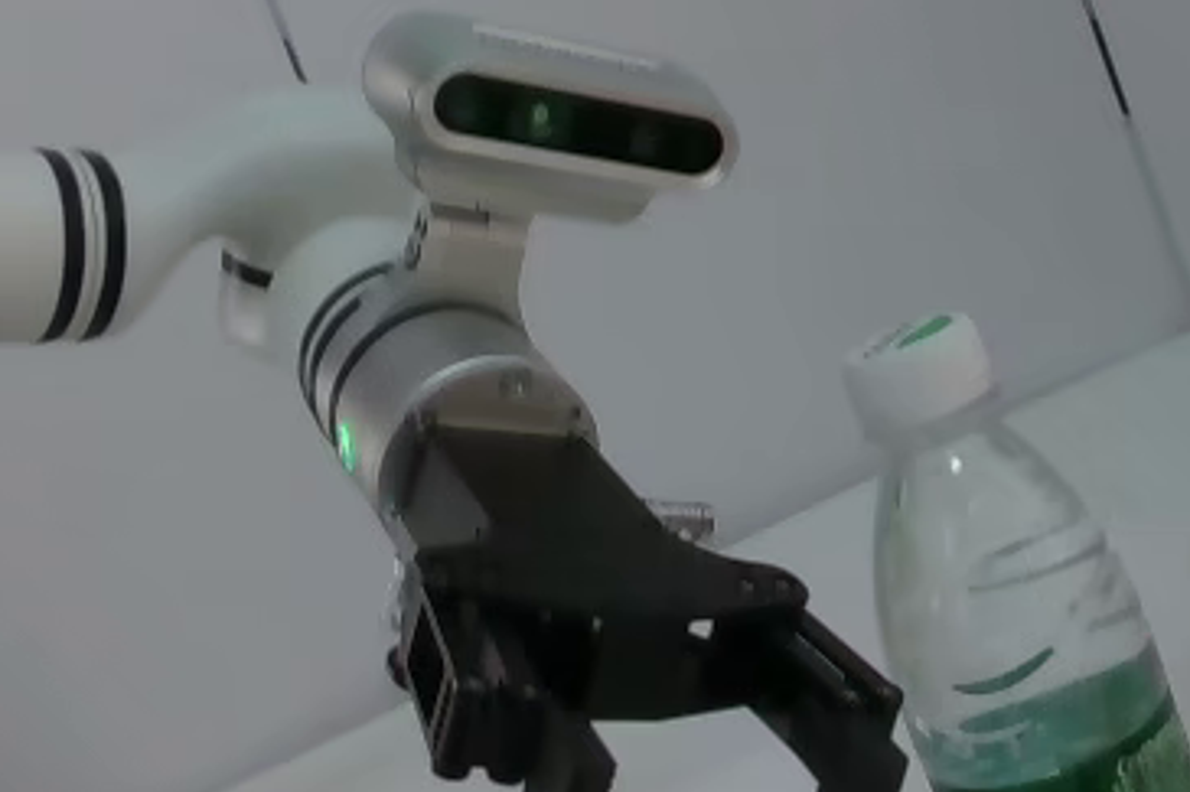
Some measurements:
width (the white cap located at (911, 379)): 2.1 cm
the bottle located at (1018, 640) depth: 43.4 cm
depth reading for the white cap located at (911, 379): 43.9 cm
